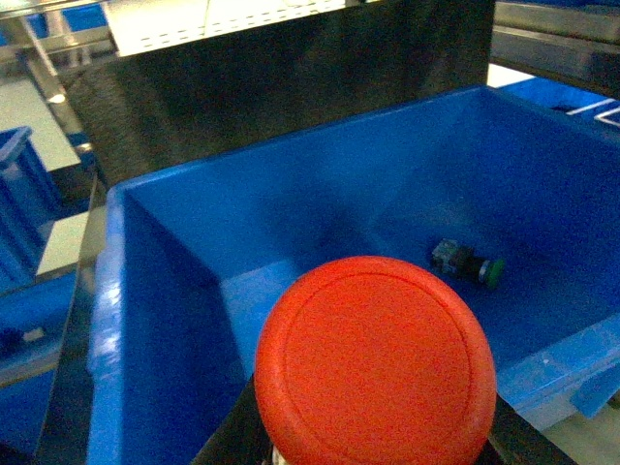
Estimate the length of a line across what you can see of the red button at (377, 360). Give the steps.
Real size ~ 3.9 cm
Endpoints: (257, 360), (491, 360)
Size in the image = 491 - 257 = 234 px
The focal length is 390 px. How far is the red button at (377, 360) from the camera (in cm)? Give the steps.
Distance from the camera = focal length * real size / size in the image = 390 * 3.9 / 234 = 6.5 cm
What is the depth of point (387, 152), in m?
0.491
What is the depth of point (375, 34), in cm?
42.5
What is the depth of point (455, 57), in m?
0.477
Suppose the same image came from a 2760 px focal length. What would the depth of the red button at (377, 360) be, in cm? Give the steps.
Distance from the camera = focal length * real size / size in the image = 2760 * 3.9 / 234 = 46.0 cm
